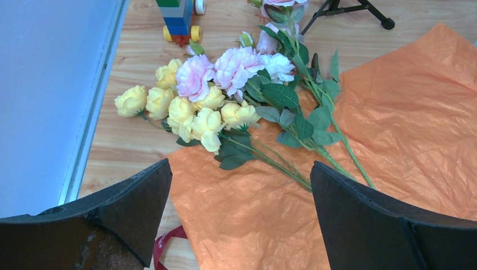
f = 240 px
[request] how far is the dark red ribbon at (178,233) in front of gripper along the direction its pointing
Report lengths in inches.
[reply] Approximately 1.0 in.
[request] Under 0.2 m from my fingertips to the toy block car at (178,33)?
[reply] nope
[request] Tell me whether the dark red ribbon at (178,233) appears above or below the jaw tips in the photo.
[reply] In the photo, the dark red ribbon at (178,233) is below the jaw tips.
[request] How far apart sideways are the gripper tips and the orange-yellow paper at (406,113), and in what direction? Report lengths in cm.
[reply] It's 25.5 cm right.
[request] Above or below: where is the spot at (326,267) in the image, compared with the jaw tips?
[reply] The spot at (326,267) appears below the jaw tips in the image.
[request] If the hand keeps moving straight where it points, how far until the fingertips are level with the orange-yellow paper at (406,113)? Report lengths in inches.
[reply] About 7.3 in.
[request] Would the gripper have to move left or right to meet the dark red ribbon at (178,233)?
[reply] Left, judging by the image.
